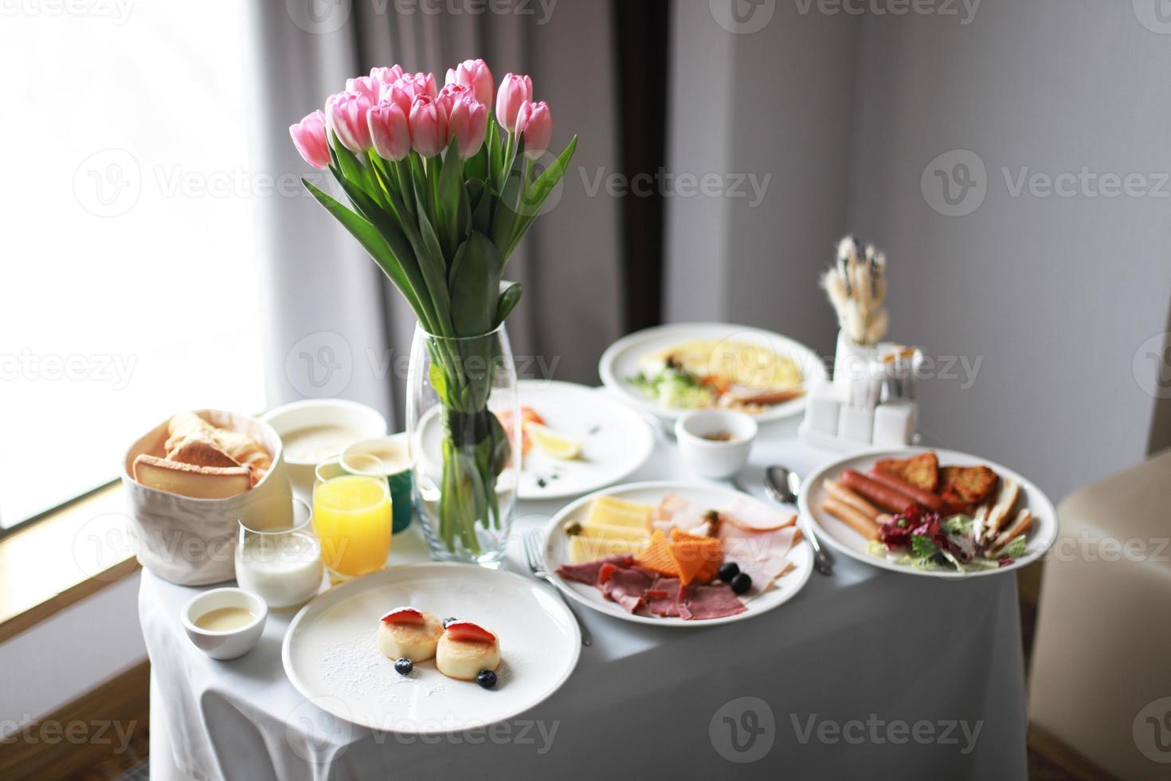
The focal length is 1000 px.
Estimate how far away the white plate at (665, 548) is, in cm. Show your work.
Opposite edges: (541, 553), (813, 555)
True size ≈ 39.1 cm
Apparent size = √((813 - 541)² + (555 - 553)²) = 272 px
Depth = focal length × true size / apparent size = 1000 × 39.1 / 272 = 143.8 cm
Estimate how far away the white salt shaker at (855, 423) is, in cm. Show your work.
Opposite edges: (861, 406), (861, 445)
True size ≈ 6.8 cm
Apparent size = 445 - 406 = 39 px
Depth = focal length × true size / apparent size = 1000 × 6.8 / 39 = 174.4 cm
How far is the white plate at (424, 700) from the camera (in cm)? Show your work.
Opposite edges: (280, 648), (582, 648)
True size ≈ 37.8 cm
Apparent size = 582 - 280 = 302 px
Depth = focal length × true size / apparent size = 1000 × 37.8 / 302 = 125.2 cm
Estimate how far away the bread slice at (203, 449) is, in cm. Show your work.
Opposite edges: (166, 451), (241, 465)
True size ≈ 10.4 cm
Apparent size = √((241 - 166)² + (465 - 451)²) = 76 px
Depth = focal length × true size / apparent size = 1000 × 10.4 / 76 = 136.8 cm
